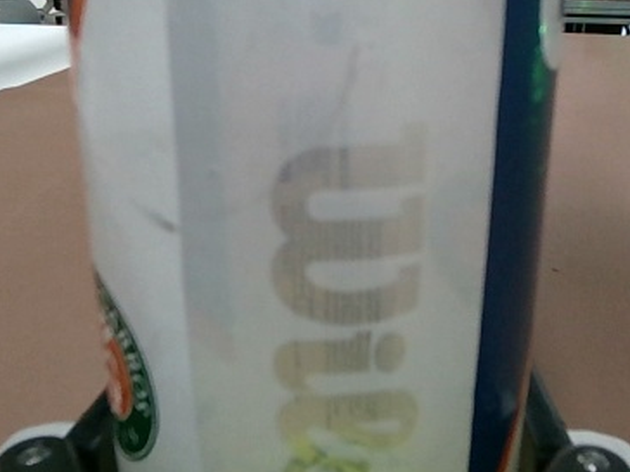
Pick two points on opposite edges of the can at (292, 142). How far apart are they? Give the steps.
Actual span ≈ 6.0 cm
Opposite edges: (82, 142), (546, 142)
Apparent span = 546 - 82 = 464 px
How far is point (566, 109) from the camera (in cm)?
68.4
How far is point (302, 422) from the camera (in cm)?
8.6
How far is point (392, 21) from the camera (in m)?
0.074
